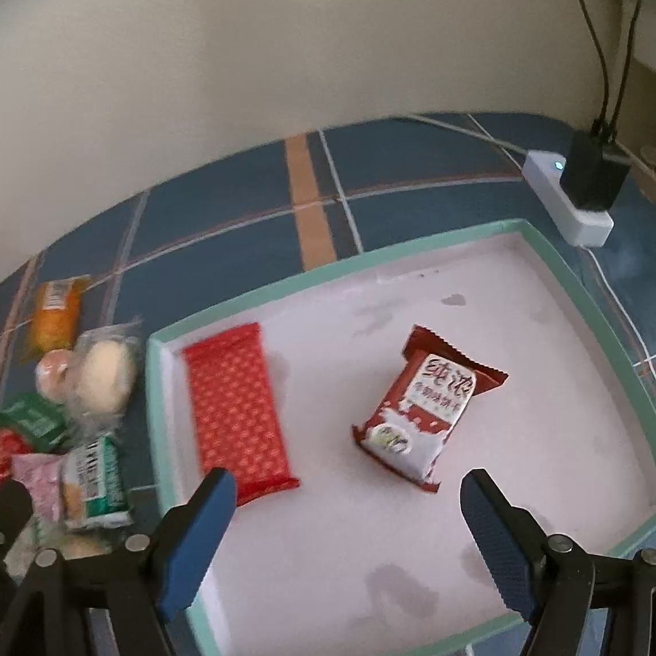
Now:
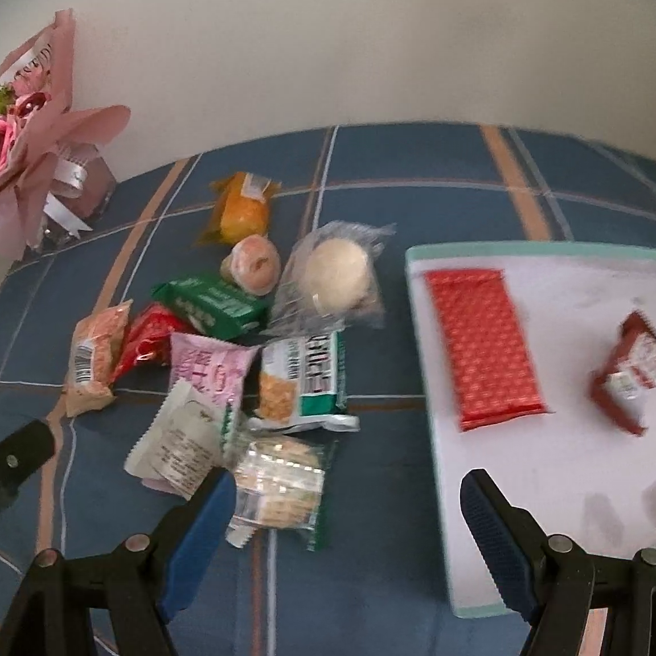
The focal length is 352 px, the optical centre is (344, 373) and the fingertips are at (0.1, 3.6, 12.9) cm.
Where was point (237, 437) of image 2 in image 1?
[55, 538]
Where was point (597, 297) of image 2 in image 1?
[386, 315]
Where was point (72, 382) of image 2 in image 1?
out of view
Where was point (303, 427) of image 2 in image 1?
[91, 527]
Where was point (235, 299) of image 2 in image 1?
[45, 416]
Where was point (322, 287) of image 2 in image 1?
[84, 399]
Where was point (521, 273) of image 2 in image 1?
[284, 318]
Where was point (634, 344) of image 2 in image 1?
[415, 375]
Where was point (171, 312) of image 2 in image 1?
[13, 432]
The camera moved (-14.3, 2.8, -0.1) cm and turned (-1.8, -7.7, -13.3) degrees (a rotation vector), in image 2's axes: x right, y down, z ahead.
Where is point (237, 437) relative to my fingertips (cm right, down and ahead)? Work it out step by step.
Match in image 1: (55, 538)
Lens distortion: too large to triangulate
Depth ≈ 19.6 cm
Right of the camera ≈ -6.2 cm
Down from the camera ≈ 3.7 cm
Offset = (right, down, depth) - fingertips = (-6.2, 3.7, 19.6) - (0.1, 3.6, 12.9) = (-6.3, 0.1, 6.7) cm
Would the fingertips close on that exact spot? no
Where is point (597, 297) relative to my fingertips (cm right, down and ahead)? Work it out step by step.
Match in image 1: (386, 315)
Lens distortion: too large to triangulate
Depth ≈ 23.3 cm
Right of the camera ≈ 21.2 cm
Down from the camera ≈ -6.4 cm
Offset = (right, down, depth) - fingertips = (21.2, -6.4, 23.3) - (0.1, 3.6, 12.9) = (21.1, -10.0, 10.4) cm
Would the fingertips close on that exact spot? no
